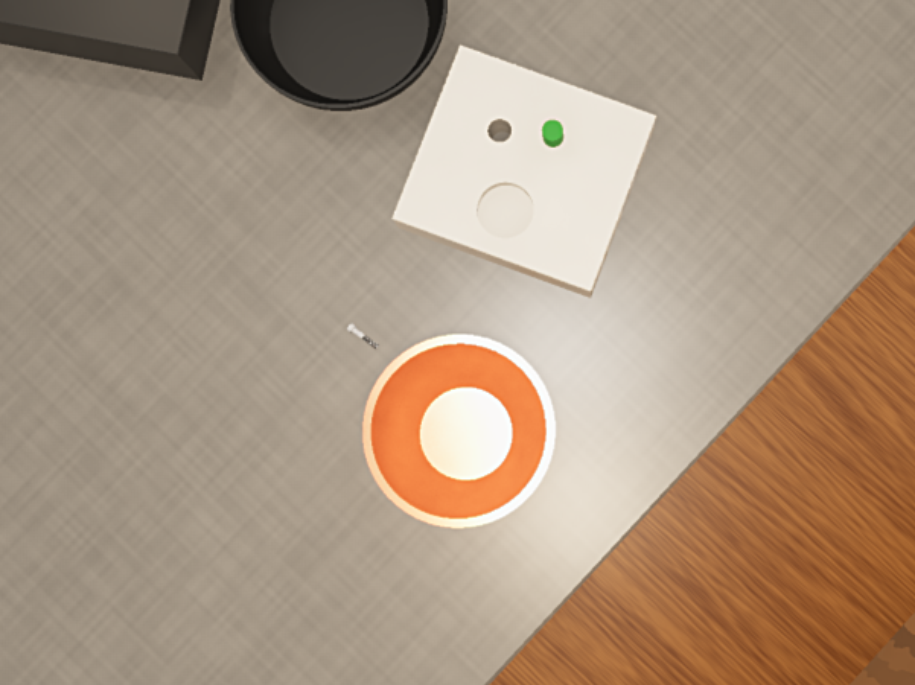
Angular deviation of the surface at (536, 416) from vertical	27°
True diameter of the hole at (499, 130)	1.3 centimetres
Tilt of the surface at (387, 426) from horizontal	62°
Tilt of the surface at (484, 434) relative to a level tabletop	0°
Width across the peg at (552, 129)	1.1 centimetres
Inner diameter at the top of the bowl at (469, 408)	8.9 centimetres
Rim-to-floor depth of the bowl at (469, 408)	3.8 centimetres
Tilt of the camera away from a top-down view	9°
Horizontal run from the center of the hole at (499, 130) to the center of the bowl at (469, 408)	16.0 centimetres
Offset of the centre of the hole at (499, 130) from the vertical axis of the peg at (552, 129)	2.8 centimetres
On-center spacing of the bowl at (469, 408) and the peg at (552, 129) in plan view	16.2 centimetres
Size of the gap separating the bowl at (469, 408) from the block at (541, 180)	4.6 centimetres
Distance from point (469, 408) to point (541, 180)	12.7 centimetres
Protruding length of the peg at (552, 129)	1.4 centimetres
